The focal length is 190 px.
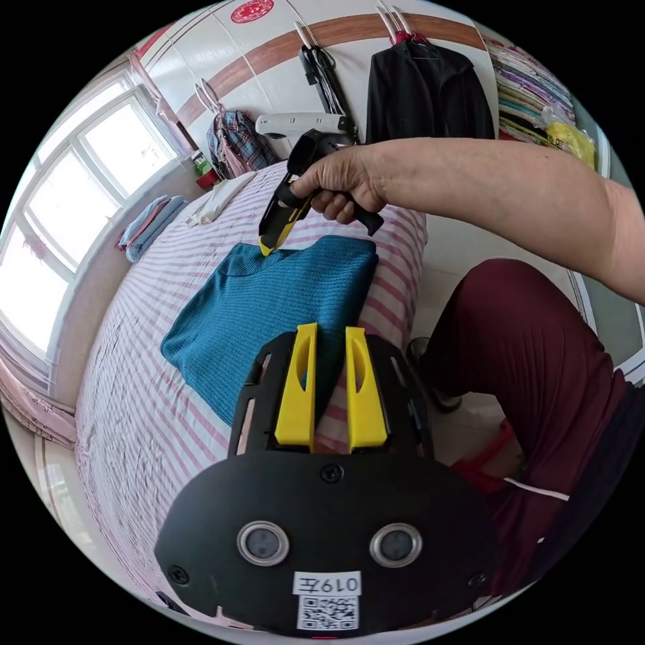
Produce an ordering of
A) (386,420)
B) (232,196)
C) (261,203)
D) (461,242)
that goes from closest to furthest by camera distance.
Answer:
(386,420) < (261,203) < (232,196) < (461,242)

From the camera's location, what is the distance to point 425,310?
912 millimetres

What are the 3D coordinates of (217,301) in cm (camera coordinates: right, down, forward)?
(-21.9, -5.1, 34.4)

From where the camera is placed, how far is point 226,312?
31.2cm

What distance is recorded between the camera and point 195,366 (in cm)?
25.4

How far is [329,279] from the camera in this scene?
0.245 metres

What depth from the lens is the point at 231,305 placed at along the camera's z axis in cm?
31.4

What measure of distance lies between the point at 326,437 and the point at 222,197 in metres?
1.042

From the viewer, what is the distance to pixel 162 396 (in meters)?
0.319

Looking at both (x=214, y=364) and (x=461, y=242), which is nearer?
(x=214, y=364)

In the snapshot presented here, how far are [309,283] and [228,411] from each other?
0.199m

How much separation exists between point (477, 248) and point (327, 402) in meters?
1.381

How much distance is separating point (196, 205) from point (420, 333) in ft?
5.252

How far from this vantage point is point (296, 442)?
0.202 feet

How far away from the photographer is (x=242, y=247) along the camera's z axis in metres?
0.400

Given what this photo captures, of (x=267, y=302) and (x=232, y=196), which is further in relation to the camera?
(x=232, y=196)

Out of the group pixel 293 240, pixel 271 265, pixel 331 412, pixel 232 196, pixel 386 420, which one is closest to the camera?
pixel 386 420

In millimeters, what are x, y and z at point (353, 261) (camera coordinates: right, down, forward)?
(37, -86, 238)

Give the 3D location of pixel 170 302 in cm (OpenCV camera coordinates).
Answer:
(-50.0, -7.9, 48.6)

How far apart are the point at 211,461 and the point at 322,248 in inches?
14.67

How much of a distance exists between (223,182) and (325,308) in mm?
1198

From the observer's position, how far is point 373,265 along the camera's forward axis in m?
0.257

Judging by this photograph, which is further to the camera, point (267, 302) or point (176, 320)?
point (176, 320)
